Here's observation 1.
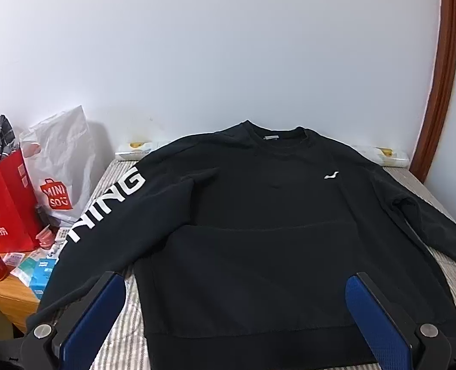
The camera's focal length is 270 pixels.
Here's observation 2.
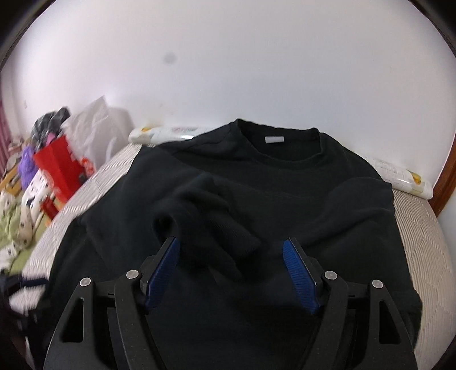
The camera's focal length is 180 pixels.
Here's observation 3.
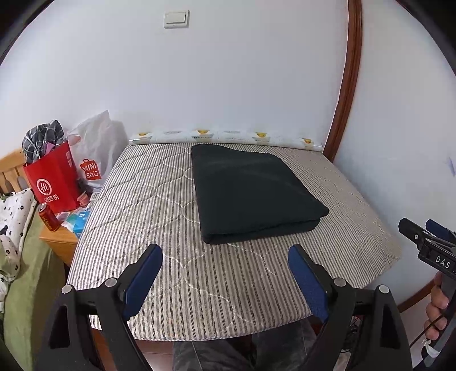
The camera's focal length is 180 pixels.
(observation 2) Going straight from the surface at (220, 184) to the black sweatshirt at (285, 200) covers 0.11 metres.
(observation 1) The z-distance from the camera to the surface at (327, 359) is 0.23 metres.
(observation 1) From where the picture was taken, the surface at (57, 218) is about 0.62 metres away.
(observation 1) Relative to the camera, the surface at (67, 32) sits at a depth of 0.51 metres.
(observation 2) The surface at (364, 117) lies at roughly 0.26 metres from the camera.
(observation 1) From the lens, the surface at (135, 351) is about 0.25 metres away.
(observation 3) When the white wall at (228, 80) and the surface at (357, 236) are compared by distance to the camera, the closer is the surface at (357, 236).
